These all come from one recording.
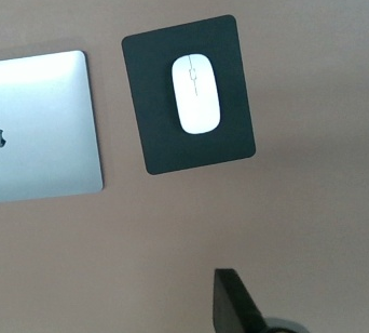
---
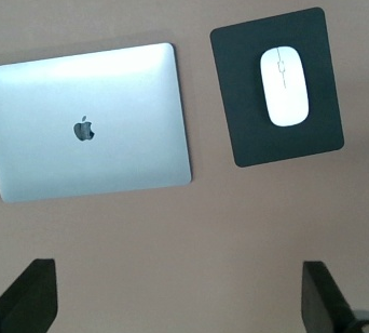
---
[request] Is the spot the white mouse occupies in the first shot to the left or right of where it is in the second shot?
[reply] left
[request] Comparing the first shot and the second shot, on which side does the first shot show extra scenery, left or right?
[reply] right
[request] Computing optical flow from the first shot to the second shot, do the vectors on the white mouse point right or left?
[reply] right
